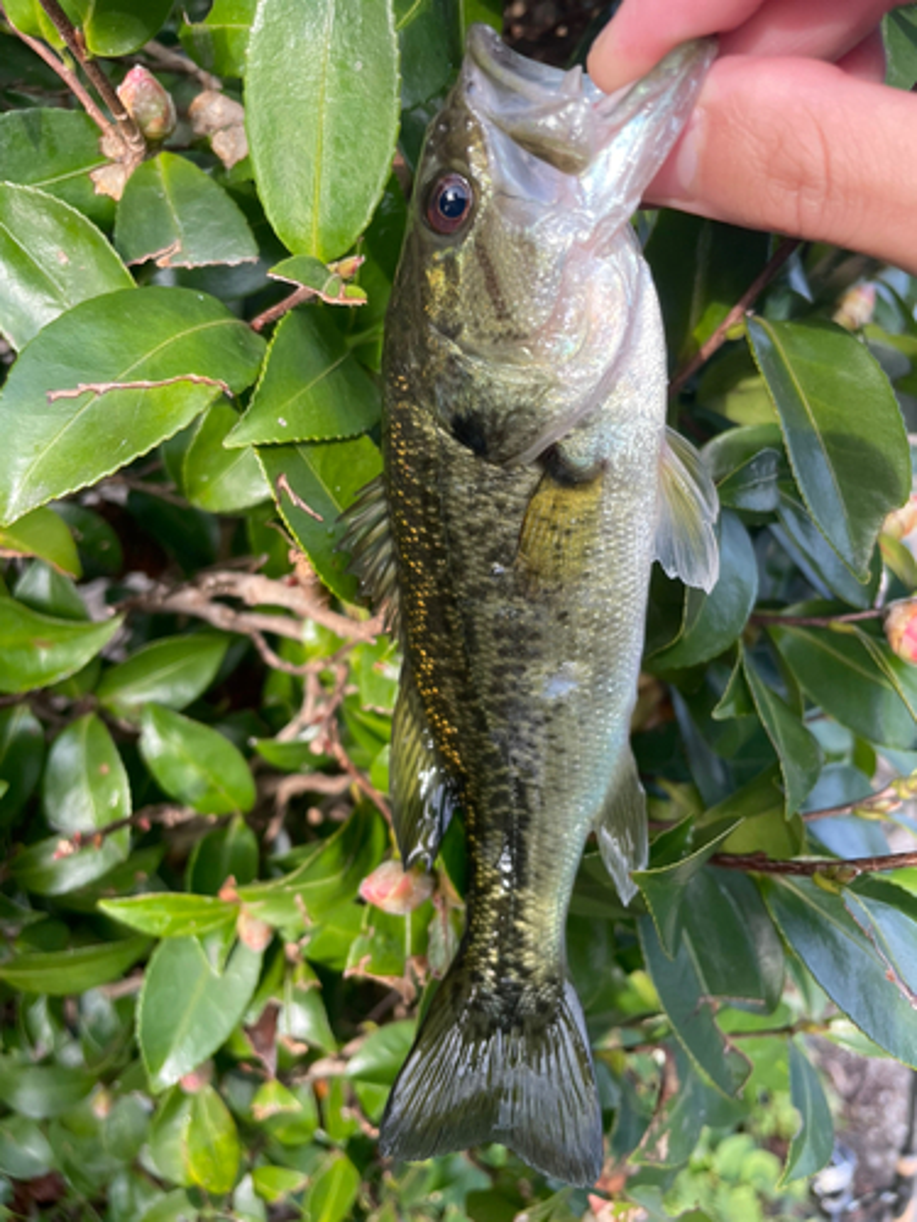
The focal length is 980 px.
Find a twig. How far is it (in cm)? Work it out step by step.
Location: (138, 387)
Edges: (47, 392), (223, 382)
Apparent size = √((223 − 47)² + (392 − 382)²) = 176 px
Actual size ≈ 2.7 cm
Distance = focal length × actual size / apparent size = 980 × 2.7 / 176 = 15.0 cm
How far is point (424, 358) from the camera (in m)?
0.160
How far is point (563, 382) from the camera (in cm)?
16.1
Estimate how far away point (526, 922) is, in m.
0.187
